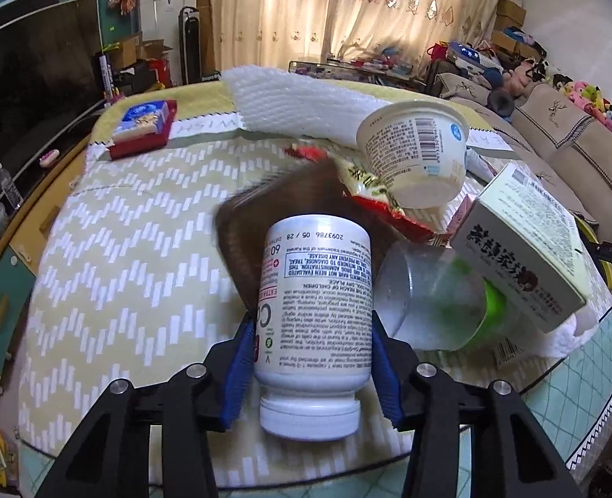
Q1. I'd like to know the distance between pixel (482, 200) and pixel (433, 180). Answer in cm. Roughly is fine. Format: JSON
A1. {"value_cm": 7}

Q2. Estimate depth: the tissue pack at (146, 127). Answer in cm. Roughly is fine. Format: JSON
A2. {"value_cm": 22}

Q3. Depth estimate for the cardboard box at (523, 247), please. Answer in cm. Roughly is fine. Format: JSON
A3. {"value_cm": 9}

Q4. The tipped white yogurt cup at (414, 151): more than 13 centimeters from the lens or not? Format: JSON
A4. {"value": true}

Q5. What is the distance between the camera and the white pill bottle at (316, 299)? Answer in cm. Roughly is fine. Format: JSON
A5. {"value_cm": 9}

Q6. Which is farther from the spot the photo was taken from, the patterned tablecloth at (126, 247) or pixel (482, 200)? Format: JSON
A6. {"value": "patterned tablecloth at (126, 247)"}

Q7. Tell me the distance from the viewpoint to pixel (380, 73). Answer in cm. Roughly is fine. Format: JSON
A7. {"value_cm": 206}

